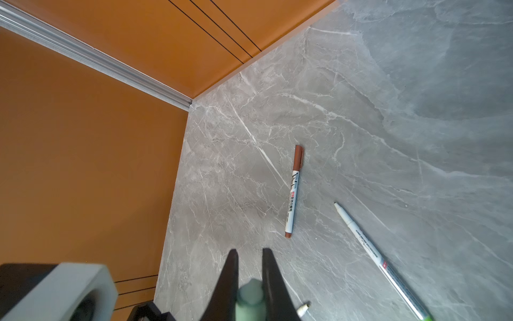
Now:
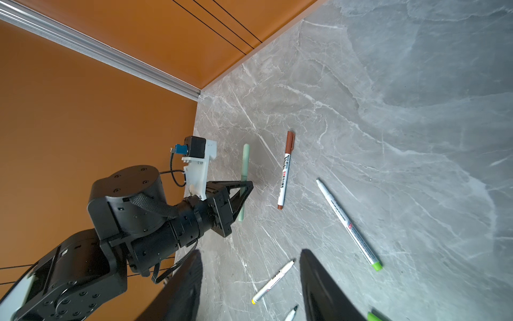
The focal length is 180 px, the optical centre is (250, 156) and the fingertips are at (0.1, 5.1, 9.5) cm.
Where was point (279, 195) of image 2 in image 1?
[287, 220]
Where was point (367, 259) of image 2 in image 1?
[412, 310]
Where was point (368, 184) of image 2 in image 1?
[403, 211]
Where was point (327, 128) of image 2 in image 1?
[344, 142]
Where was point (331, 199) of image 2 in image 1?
[357, 229]
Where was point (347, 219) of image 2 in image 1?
[379, 255]
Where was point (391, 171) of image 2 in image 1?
[434, 196]
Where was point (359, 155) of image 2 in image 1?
[388, 175]
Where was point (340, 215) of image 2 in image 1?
[370, 250]
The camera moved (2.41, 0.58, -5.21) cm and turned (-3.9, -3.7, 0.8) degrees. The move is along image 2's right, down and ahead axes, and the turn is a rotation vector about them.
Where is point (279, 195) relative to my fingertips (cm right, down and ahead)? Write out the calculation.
In image 1: (287, 220)
Lens distortion: small
Without the rotation = (287, 220) rotated by (3.9, 3.7, -0.8) degrees = (299, 207)
Shift in x = 299 − 279 = 20 px
Pixels from centre = 299 − 250 = 49 px
Depth = (focal length × move right − pixels from centre × move ahead) / shift = (180 × 2.41 − 49 × (-5.21)) / 20 = (433.8 − (-255.29)) / 20 = 689.09 / 20 = 34.5 cm
Right of the camera ≈ 5.5 cm
Down from the camera ≈ 6.9 cm
From the fingertips = (right, down, depth) − fingertips = (5.5, 6.9, 34.5) − (0.1, 5.1, 9.5) = (5.4, 1.8, 25.0) cm
Between the fingers? no
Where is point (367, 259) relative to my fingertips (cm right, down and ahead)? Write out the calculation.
In image 1: (412, 310)
Lens distortion: small
Without the rotation = (412, 310) rotated by (3.9, 3.7, -0.8) degrees = (427, 296)
Shift in x = 427 − 367 = 60 px
Pixels from centre = 427 − 250 = 177 px
Depth = (focal length × move right − pixels from centre × move ahead) / shift = (180 × 2.41 − 177 × (-5.21)) / 60 = (433.8 − (-922.17)) / 60 = 1355.97 / 60 = 22.6 cm
Right of the camera ≈ 14.7 cm
Down from the camera ≈ 12.0 cm
From the fingertips = (right, down, depth) − fingertips = (14.7, 12.0, 22.6) − (0.1, 5.1, 9.5) = (14.6, 6.9, 13.1) cm
Between the fingers? no
